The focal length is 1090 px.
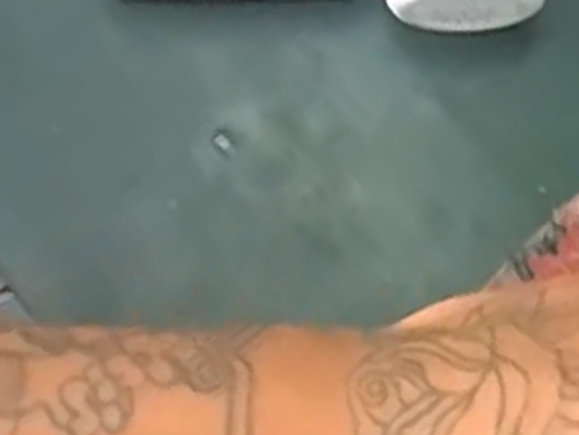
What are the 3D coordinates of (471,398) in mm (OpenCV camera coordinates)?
(50, 50, 299)

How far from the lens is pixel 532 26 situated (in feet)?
1.344

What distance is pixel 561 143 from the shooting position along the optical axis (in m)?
0.399

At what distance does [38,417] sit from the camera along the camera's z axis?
1.058 ft

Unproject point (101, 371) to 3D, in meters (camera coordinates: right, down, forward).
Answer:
(-0.053, 0.044, 0.326)

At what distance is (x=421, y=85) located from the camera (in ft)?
1.348

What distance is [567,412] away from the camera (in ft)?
0.938

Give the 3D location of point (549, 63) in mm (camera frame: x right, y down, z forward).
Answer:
(99, -59, 406)

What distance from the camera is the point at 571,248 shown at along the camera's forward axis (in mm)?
356

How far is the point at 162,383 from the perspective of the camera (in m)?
0.321

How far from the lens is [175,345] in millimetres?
328

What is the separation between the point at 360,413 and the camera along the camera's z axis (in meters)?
0.309
